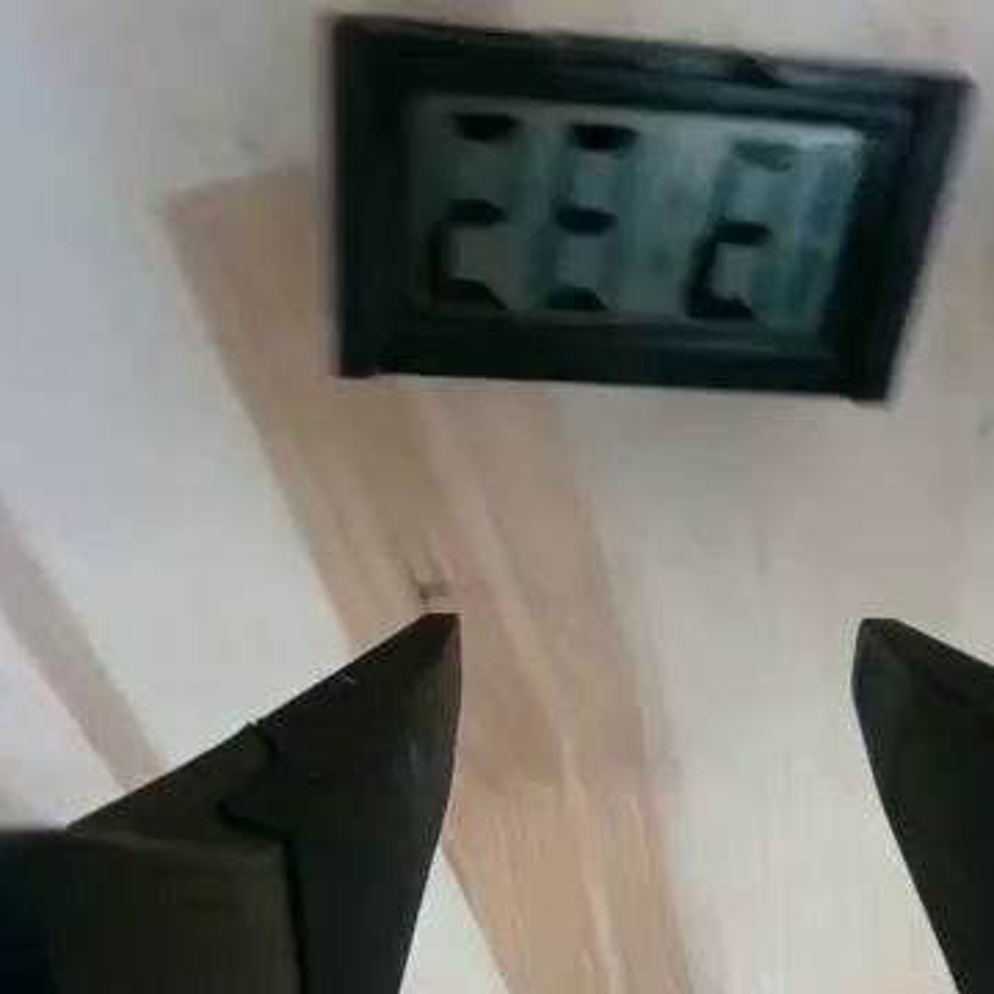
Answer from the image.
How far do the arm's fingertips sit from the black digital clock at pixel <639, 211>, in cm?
About 5.1cm
